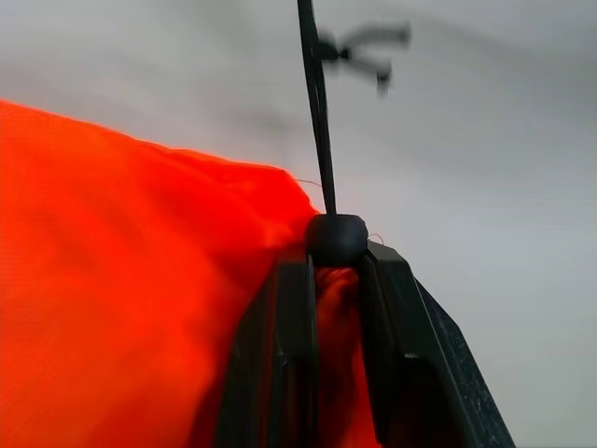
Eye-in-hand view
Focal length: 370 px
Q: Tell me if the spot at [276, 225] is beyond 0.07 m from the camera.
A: yep
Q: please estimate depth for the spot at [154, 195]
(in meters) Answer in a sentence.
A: The z-distance from the camera to the spot at [154, 195] is 0.093 m.
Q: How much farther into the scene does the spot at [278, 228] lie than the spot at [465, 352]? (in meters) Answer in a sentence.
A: The spot at [278, 228] is farther from the camera than the spot at [465, 352] by 0.035 m.
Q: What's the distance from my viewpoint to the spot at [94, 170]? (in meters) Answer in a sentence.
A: The estimated depth of the spot at [94, 170] from the camera is 0.089 m.
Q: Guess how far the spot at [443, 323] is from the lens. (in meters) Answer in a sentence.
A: Seen from the camera, the spot at [443, 323] lies at a depth of 0.068 m.
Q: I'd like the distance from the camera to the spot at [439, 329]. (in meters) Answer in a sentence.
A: The distance from the camera to the spot at [439, 329] comes out to 0.067 m.
